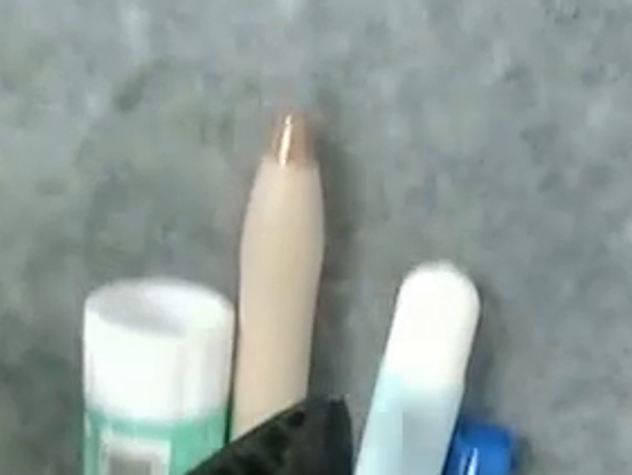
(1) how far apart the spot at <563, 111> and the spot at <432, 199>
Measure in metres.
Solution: Roughly 0.021 m
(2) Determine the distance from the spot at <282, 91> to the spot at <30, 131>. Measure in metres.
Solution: Roughly 0.035 m
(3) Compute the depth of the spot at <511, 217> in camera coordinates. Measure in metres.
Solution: Roughly 0.134 m
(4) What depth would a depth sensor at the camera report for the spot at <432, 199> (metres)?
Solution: Roughly 0.136 m
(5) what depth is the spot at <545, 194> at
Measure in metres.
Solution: Roughly 0.133 m
